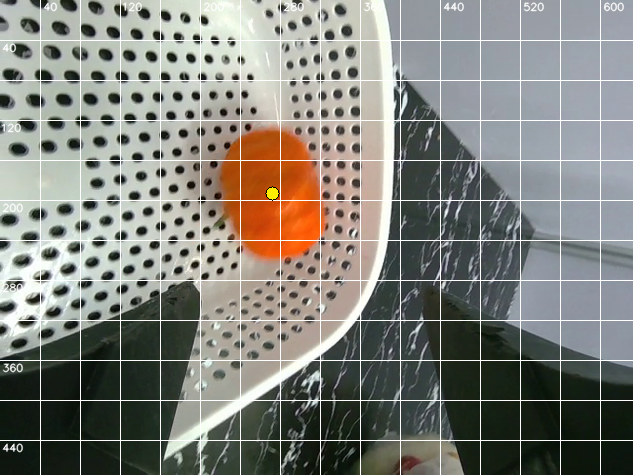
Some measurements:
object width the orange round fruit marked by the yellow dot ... 5.8 cm.
